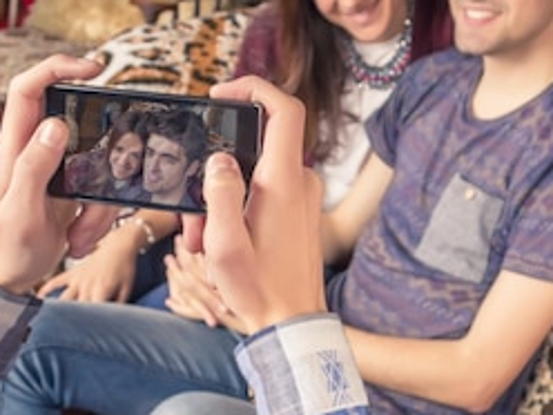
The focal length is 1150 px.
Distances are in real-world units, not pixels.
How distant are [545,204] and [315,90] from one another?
619 mm

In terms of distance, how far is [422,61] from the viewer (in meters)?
1.86

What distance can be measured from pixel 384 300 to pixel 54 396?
19.8 inches

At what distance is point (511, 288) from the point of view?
1500 millimetres

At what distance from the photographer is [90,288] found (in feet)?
6.47

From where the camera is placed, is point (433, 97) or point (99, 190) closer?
point (99, 190)

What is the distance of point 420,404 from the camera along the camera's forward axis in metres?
1.60

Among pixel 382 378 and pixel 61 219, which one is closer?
pixel 61 219

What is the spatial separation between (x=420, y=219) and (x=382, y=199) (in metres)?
0.16

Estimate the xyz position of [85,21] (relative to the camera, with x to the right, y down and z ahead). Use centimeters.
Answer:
(-52, -51, 328)

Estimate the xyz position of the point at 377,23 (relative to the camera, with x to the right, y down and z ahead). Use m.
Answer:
(0.17, -0.31, 1.97)

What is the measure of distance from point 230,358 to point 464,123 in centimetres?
51

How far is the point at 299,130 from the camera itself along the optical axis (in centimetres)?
81

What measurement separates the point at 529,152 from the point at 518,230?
12 cm

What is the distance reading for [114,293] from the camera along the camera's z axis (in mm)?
1985

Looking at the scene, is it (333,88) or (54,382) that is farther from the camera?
(333,88)

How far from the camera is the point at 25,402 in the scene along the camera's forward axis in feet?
5.58

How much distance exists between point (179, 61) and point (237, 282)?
165cm

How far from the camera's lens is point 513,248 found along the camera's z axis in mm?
1520

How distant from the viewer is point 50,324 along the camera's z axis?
1.75 m

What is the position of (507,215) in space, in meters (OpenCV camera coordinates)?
(0.32, 0.01, 1.58)

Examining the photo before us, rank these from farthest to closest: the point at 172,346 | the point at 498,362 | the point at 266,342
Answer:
the point at 172,346 > the point at 498,362 > the point at 266,342

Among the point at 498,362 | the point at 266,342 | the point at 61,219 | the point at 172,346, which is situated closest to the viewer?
the point at 266,342
